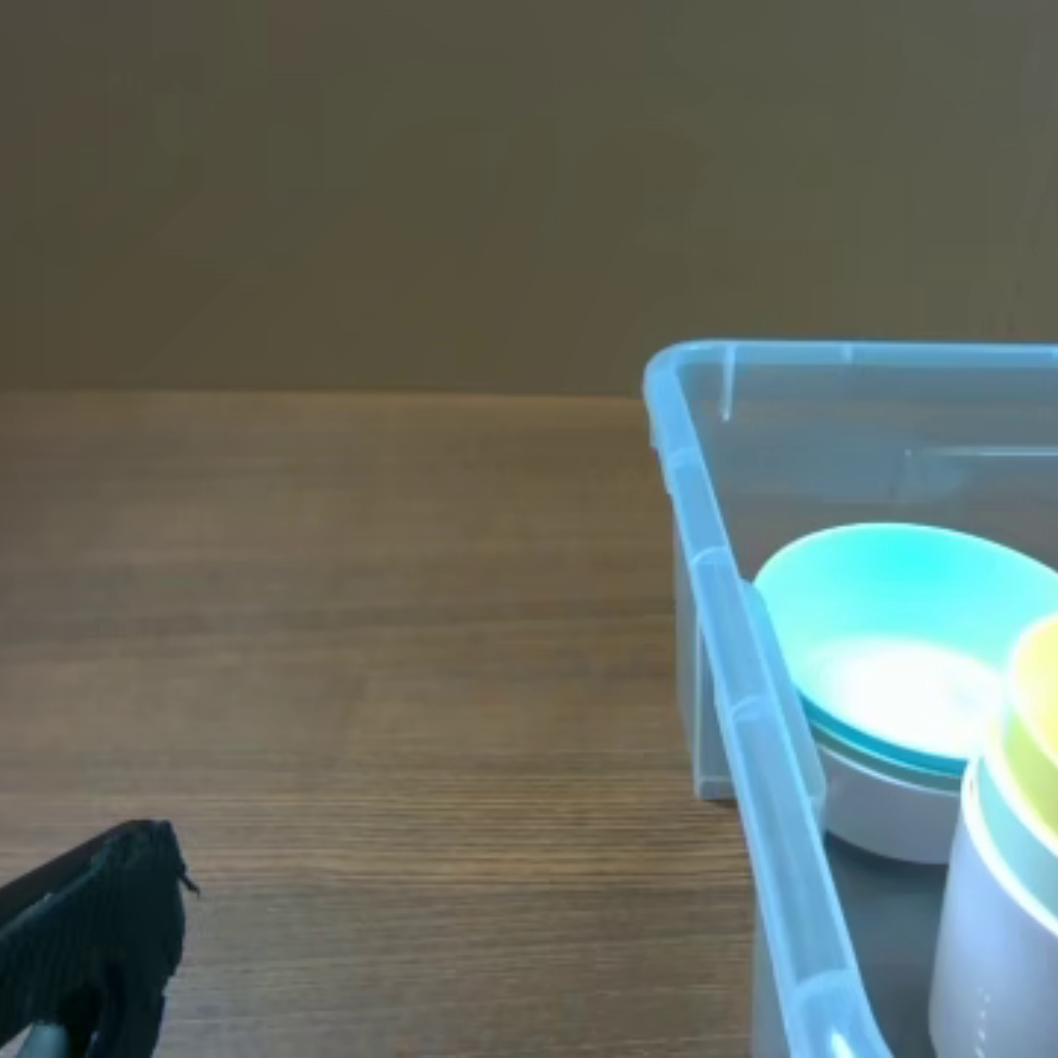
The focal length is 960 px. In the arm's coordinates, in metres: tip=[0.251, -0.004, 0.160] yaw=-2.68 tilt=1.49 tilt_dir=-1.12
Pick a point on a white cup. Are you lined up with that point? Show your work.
White cup: at (994, 912)
Going straight down, the gripper lands: below the picture
Gap right in the picture ~ 0.076 m
Gap up in the picture ~ 0.061 m
Picture right, in the arm's axes = (cos(yaw), sin(yaw)) = (cos(-2.68), sin(-2.68)) = (-0.895, -0.445)
Picture up, in the arm's axes = (-sin(yaw), cos(yaw)) = (0.445, -0.895)
Move = gap right * picture right + gap up * picture up = 0.076 * (-0.895, -0.445) + 0.061 * (0.445, -0.895) = (-0.041, -0.088) m
Target = tip + move = (0.251, -0.004) + (-0.041, -0.088) = (0.210, -0.092) m
Length of the move = sqrt((-0.041)**2 + (-0.088)**2) = 0.097 m
Lined up (within 0.02 m)? 0.097 >= 0.02, so no
